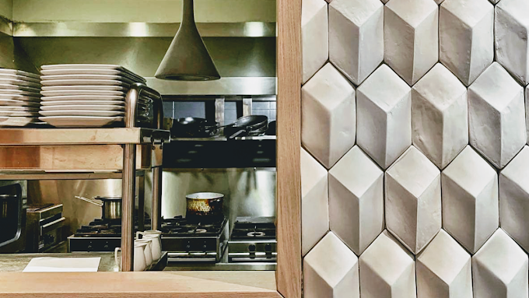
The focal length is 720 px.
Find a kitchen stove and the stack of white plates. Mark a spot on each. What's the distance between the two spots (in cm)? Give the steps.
Kitchen stove: pixel (172, 238), depth: about 387.8 cm
Stack of white plates: pixel (87, 95), depth: about 209.9 cm
Offset in the image plane: about 63.5 cm
Depth offset = 387.8 - 209.9 = 177.9 cm
Straight-line distance = sqrt(offset in the image plane^2 + depth offset^2) = sqrt(63.5^2 + 177.9^2) = 188.9 cm
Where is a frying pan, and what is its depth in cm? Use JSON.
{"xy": [246, 126], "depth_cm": 434.1}
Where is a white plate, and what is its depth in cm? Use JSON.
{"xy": [92, 72], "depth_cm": 212.9}
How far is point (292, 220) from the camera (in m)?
1.69
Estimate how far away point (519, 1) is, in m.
1.70
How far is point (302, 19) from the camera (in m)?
1.70
